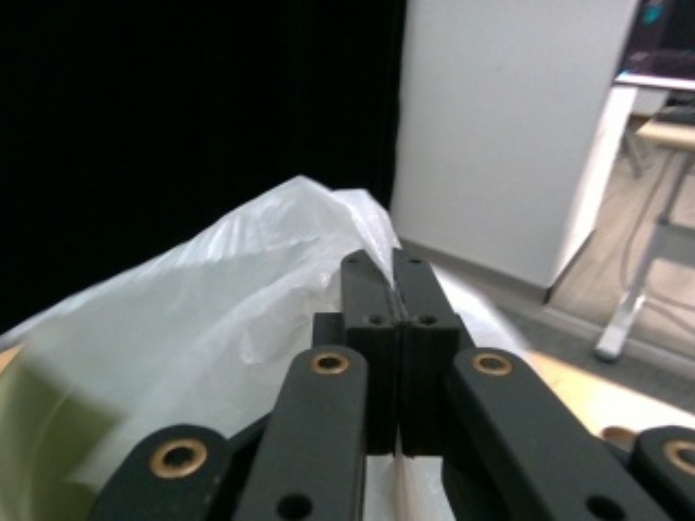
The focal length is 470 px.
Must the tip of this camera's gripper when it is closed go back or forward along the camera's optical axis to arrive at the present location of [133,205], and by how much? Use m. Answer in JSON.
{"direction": "forward", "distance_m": 1.258}

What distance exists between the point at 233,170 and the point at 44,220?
0.599 m

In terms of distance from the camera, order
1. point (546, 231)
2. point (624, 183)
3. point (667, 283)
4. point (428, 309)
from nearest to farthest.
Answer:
point (428, 309), point (546, 231), point (667, 283), point (624, 183)

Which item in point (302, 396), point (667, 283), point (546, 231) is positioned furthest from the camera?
point (667, 283)

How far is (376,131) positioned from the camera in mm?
1757

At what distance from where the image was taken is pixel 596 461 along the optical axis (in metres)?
0.051

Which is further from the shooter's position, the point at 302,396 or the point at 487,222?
the point at 487,222

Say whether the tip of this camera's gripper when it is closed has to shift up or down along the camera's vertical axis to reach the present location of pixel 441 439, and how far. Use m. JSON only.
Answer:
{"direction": "down", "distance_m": 0.022}

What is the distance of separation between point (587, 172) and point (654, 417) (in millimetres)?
1421

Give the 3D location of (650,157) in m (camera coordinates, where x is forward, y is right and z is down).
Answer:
(4.130, 2.640, -0.900)

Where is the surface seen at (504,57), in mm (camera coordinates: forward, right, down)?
(1628, 542, -700)

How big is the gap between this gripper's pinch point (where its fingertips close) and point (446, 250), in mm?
1964

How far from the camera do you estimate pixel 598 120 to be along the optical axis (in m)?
1.557

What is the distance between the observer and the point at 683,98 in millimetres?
1597

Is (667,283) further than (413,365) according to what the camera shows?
Yes

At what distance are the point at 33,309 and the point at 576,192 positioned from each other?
1.743m

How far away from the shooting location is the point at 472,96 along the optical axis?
5.687ft

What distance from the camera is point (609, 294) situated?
1943mm

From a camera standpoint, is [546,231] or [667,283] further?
[667,283]

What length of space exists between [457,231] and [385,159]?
42.2cm

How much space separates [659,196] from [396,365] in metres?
3.718

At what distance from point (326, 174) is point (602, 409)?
139.7cm

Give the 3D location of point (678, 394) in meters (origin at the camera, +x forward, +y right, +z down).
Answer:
(1.440, 1.007, 0.406)

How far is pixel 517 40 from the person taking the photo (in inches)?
62.47

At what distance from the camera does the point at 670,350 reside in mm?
1621

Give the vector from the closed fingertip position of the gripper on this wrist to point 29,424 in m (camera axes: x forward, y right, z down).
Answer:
(0.070, -0.133, 0.056)

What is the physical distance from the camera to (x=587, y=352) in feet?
5.191
